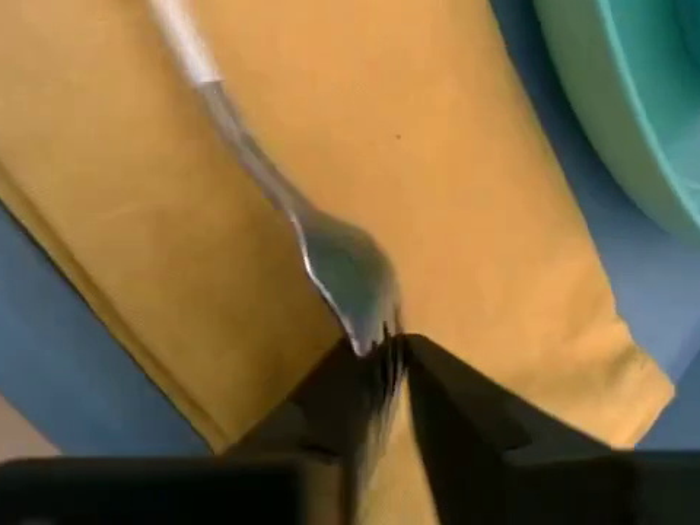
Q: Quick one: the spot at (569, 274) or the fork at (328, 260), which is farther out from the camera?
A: spot at (569, 274)
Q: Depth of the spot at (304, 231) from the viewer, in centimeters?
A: 9.3
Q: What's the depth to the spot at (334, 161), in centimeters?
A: 10.0
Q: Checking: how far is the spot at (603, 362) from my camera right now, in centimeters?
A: 14.8
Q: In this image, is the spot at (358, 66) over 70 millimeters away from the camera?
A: Yep
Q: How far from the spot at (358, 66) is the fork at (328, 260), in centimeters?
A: 4.2
